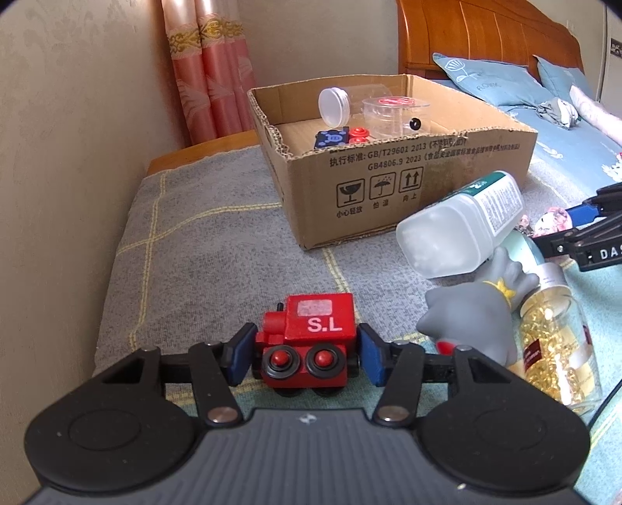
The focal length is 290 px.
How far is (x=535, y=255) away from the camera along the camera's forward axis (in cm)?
16.4

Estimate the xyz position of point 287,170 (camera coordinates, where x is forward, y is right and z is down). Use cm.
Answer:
(16.4, -1.2, -5.3)

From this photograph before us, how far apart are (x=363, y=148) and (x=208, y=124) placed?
56.6 centimetres

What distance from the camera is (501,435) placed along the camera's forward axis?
44 millimetres

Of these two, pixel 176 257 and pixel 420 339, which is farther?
pixel 176 257

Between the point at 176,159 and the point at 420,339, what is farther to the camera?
the point at 176,159

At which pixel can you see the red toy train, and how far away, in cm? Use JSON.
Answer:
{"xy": [306, 342], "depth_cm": 13.0}

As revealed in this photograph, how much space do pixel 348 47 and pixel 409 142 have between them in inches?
50.81

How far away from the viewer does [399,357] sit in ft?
0.285

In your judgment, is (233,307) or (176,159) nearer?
(233,307)

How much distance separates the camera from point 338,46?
106.3 centimetres

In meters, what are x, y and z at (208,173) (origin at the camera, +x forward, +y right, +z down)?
(0.308, -0.114, -0.100)

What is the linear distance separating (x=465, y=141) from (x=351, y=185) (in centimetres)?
9.9

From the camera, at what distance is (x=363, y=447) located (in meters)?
0.049

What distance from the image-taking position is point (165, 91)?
506 mm

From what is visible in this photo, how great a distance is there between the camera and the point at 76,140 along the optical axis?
0.637 ft

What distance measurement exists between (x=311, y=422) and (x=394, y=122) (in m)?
0.303

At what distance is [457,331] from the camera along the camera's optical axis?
0.121 meters
